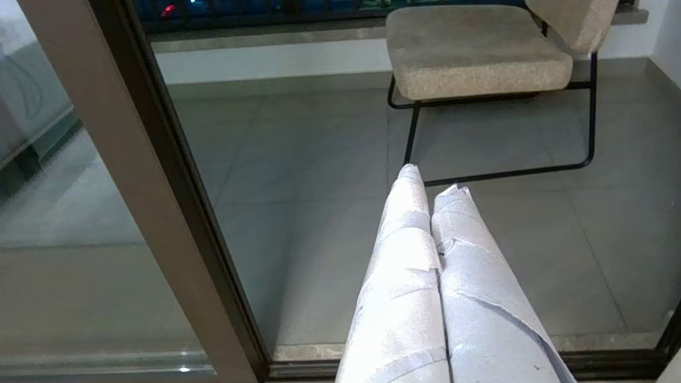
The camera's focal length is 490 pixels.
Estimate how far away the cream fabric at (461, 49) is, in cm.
157.8
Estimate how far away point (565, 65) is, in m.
1.463
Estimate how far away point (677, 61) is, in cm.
203.1
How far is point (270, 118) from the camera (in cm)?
205.2
